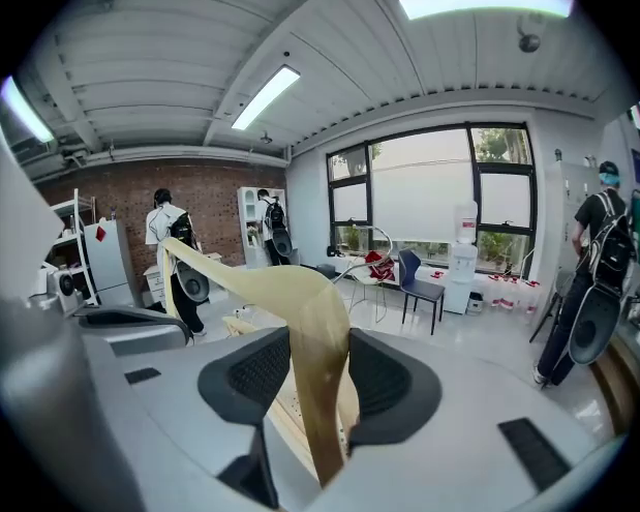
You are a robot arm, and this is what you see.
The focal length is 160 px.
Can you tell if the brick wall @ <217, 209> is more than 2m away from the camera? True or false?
true
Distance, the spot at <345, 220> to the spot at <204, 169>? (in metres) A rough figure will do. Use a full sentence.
The vector from the spot at <345, 220> to the spot at <204, 169> has a length of 3.0m.
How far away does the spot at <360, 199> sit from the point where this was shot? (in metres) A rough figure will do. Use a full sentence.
The spot at <360, 199> sits 2.9m from the camera.
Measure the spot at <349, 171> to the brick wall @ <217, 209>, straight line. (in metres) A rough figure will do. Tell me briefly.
Straight-line distance, the spot at <349, 171> to the brick wall @ <217, 209>: 2.7m.
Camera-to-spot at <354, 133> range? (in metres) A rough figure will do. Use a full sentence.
The range from the camera to the spot at <354, 133> is 2.3m.
